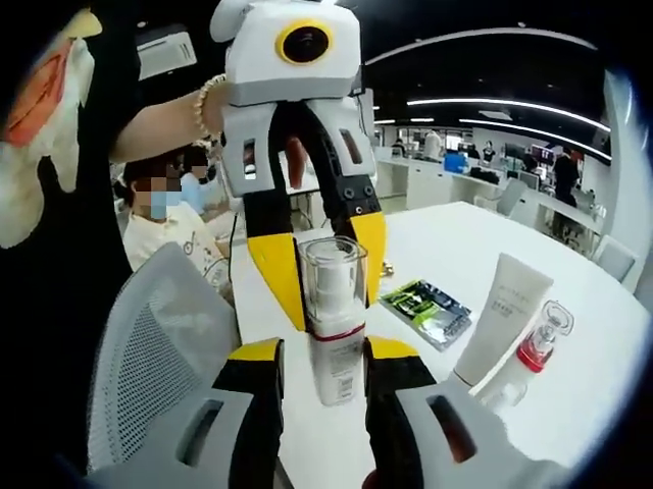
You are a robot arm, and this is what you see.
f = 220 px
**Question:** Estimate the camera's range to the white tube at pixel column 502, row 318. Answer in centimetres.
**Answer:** Roughly 13.9 cm from the viewpoint.

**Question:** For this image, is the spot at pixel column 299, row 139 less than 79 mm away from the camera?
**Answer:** Nope

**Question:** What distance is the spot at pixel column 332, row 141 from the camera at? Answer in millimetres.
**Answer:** 116 mm or so.

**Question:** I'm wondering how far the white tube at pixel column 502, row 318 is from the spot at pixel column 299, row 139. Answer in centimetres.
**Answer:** Roughly 23.1 cm.

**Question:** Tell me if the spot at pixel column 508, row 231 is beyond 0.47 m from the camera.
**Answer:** Yep

